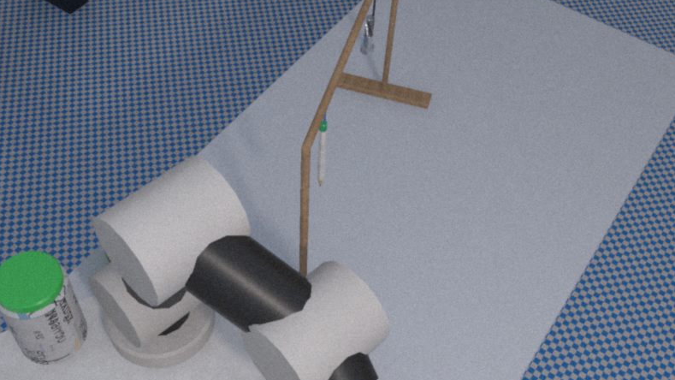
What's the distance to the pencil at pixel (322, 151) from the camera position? 0.937m
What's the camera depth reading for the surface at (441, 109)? 1.371m
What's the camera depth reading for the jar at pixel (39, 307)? 0.956m
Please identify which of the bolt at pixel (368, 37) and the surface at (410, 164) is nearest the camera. the bolt at pixel (368, 37)
